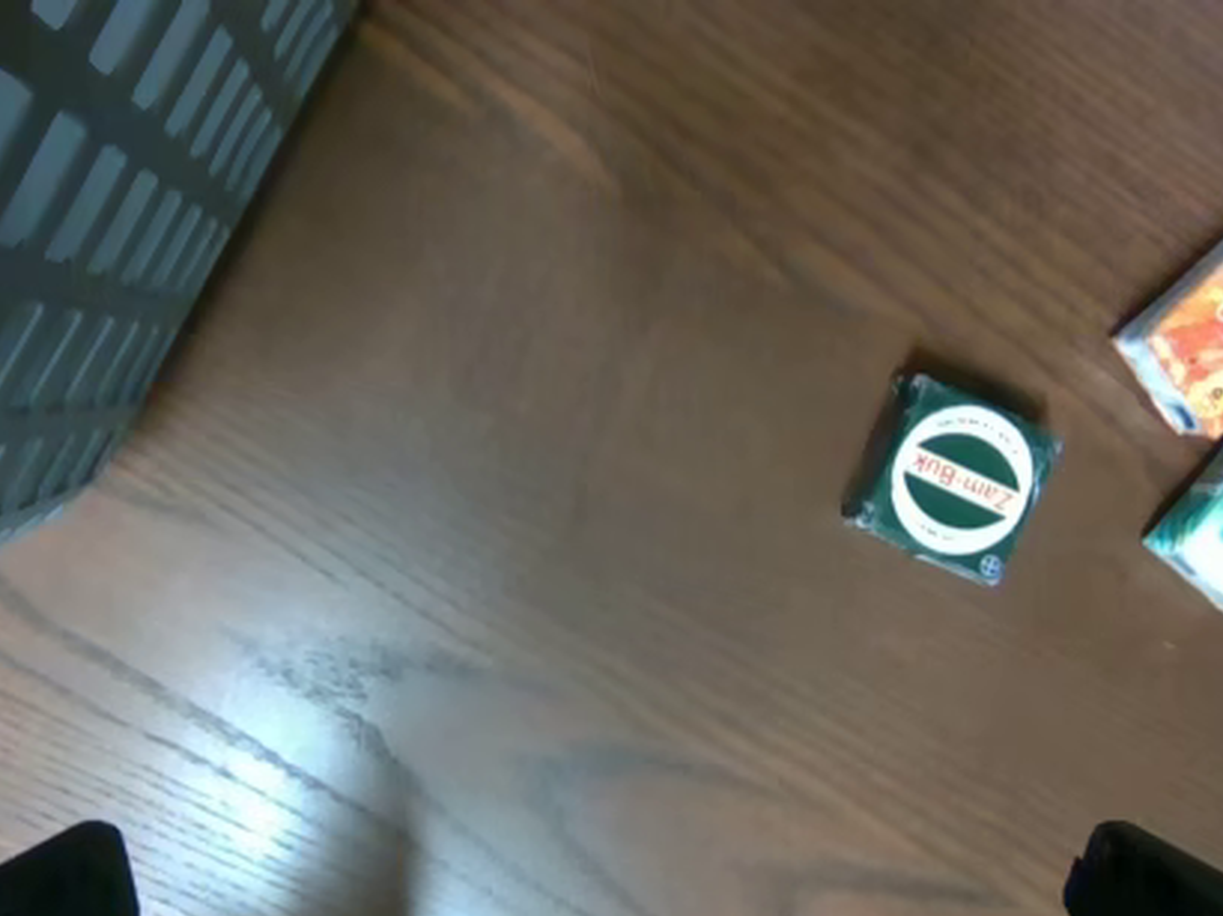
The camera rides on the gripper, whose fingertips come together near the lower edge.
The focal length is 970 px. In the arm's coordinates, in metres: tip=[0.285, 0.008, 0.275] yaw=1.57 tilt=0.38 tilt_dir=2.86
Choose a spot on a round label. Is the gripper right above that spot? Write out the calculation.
Round label: at (961, 463)
Going straight down, the gripper lands at: (510, 559)
Offset right in the image ≈ 0.167 m
Offset up in the image ≈ 0.038 m
Image right, in the arm's axes = (cos(yaw), sin(yaw)) = (cos(1.57), sin(1.57)) = (0.001, 1.000)
Image up, in the arm's axes = (-sin(yaw), cos(yaw)) = (-1.000, 0.001)
Move = offset right × image right + offset up × image up = 0.167 × (0.001, 1.000) + 0.038 × (-1.000, 0.001) = (-0.038, 0.167) m
Target = tip + move = (0.285, 0.008) + (-0.038, 0.167) = (0.247, 0.175) m
Distance to move = √((-0.038)² + 0.167²) = 0.171 m
Lined up (within 0.02 m)? 0.171 ≥ 0.02, so no
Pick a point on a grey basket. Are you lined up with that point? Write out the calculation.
Grey basket: at (22, 162)
Going straight down, the gripper lands at: (510, 559)
Offset right in the image ≈ -0.093 m
Offset up in the image ≈ 0.093 m
Image right, in the arm's axes = (cos(yaw), sin(yaw)) = (cos(1.57), sin(1.57)) = (0.001, 1.000)
Image up, in the arm's axes = (-sin(yaw), cos(yaw)) = (-1.000, 0.001)
Move = offset right × image right + offset up × image up = -0.093 × (0.001, 1.000) + 0.093 × (-1.000, 0.001) = (-0.093, -0.093) m
Target = tip + move = (0.285, 0.008) + (-0.093, -0.093) = (0.192, -0.085) m
Distance to move = √((-0.093)² + (-0.093)²) = 0.132 m
Lined up (within 0.02 m)? 0.132 ≥ 0.02, so no
